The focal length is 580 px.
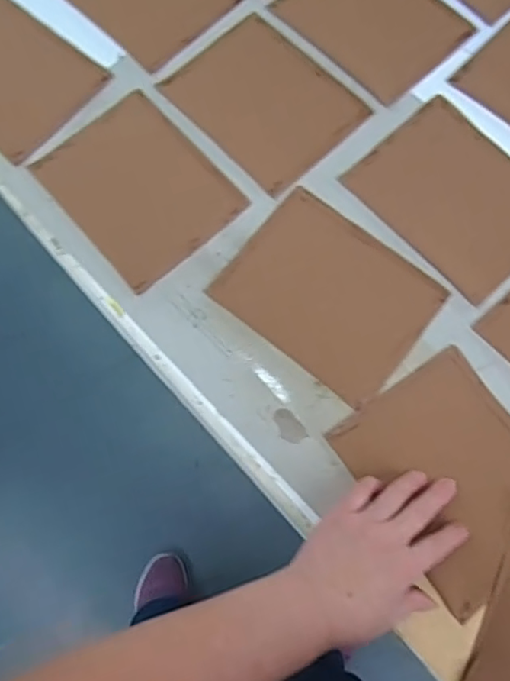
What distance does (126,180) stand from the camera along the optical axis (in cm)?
56.4

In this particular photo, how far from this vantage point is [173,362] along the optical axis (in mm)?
531

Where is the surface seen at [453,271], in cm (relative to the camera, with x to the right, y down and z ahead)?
(18.6, -6.5, 53.9)

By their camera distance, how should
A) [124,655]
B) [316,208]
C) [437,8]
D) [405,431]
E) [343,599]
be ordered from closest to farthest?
[124,655] → [343,599] → [405,431] → [316,208] → [437,8]

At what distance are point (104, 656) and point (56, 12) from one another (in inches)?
24.80

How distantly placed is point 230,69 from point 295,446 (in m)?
0.394

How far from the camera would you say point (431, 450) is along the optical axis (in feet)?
1.660

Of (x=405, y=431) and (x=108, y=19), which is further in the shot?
(x=108, y=19)

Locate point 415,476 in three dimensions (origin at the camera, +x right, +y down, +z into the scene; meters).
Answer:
(0.134, 0.113, 0.485)

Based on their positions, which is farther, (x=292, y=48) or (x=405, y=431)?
(x=292, y=48)

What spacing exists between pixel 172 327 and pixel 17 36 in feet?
1.349

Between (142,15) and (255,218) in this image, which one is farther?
(142,15)

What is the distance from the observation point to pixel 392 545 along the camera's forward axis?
0.429 metres

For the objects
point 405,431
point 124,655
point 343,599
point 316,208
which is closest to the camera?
point 124,655

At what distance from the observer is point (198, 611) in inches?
12.60

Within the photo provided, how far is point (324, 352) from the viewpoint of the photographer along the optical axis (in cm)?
55.5

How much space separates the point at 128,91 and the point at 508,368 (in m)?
0.468

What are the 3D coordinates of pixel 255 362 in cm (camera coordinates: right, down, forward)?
(0.0, 1.9, 52.8)

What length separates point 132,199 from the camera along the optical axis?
56.1 cm

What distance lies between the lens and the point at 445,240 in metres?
0.548

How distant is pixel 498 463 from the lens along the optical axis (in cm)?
49.7

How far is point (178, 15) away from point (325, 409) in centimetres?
45.4

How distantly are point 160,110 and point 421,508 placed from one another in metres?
0.455
